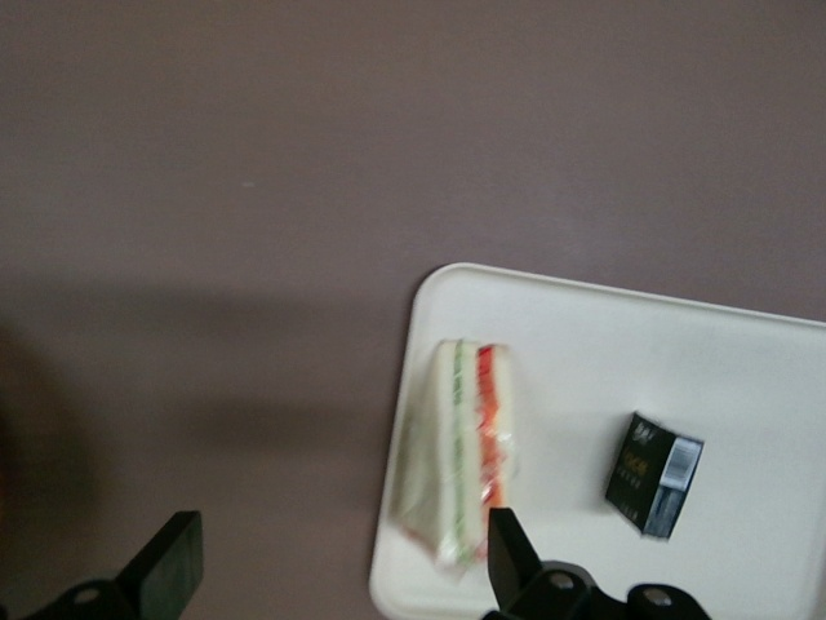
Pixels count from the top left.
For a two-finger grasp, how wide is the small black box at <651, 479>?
Close to 0.05 m.
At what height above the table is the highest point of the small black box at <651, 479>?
Its top is 0.06 m up.
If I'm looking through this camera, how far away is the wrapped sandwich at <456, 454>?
It's 0.30 m away.
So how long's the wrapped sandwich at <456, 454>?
About 0.15 m.
